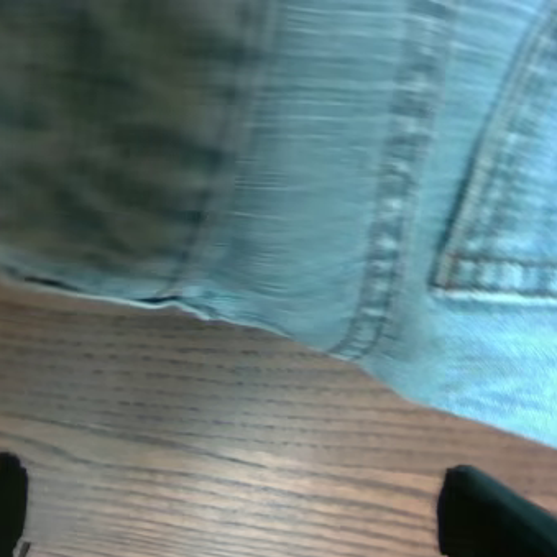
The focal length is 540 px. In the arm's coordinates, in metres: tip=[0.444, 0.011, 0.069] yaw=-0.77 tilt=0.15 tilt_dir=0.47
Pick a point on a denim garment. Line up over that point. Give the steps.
Denim garment: at (434, 183)
Where the gripper would land: (221, 327)
Gap right in the picture ~ 0.062 m
Gap up in the picture ~ 0.045 m
Picture right, in the arm's axes = (cos(yaw), sin(yaw)) = (cos(-0.77), sin(-0.77)) = (0.718, -0.696)
Picture up, in the arm's axes = (-sin(yaw), cos(yaw)) = (0.696, 0.718)
Move = gap right * picture right + gap up * picture up = 0.062 * (0.718, -0.696) + 0.045 * (0.696, 0.718) = (0.076, -0.011) m
Goal = tip + move = (0.444, 0.011) + (0.076, -0.011) = (0.520, 0.000) m
Distance to move = sqrt(0.076**2 + (-0.011)**2) = 0.077 m
Lined up to begin with (within 0.02 m)? 0.077 >= 0.02, so no
